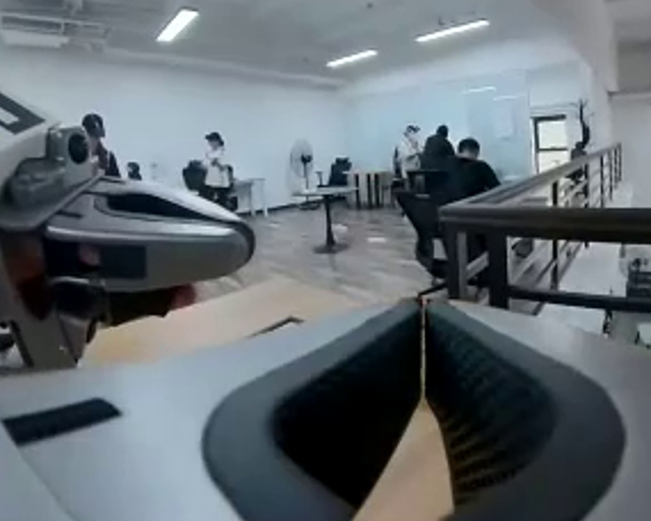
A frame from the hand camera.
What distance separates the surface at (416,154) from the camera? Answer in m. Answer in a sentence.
Its depth is about 5.23 m.
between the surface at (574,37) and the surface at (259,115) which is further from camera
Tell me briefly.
The surface at (259,115).
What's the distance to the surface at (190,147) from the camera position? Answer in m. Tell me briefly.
Somewhere near 6.39 m.
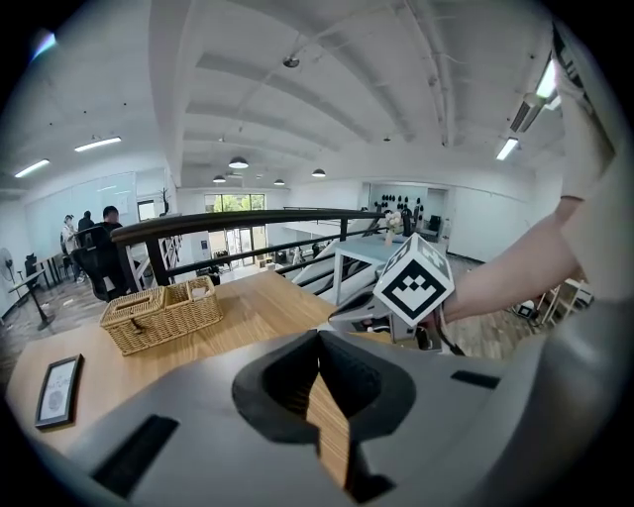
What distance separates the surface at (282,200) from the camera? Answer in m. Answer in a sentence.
Its depth is about 7.02 m.
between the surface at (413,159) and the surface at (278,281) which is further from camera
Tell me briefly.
The surface at (413,159).
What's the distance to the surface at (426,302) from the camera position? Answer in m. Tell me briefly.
Somewhere near 0.13 m.
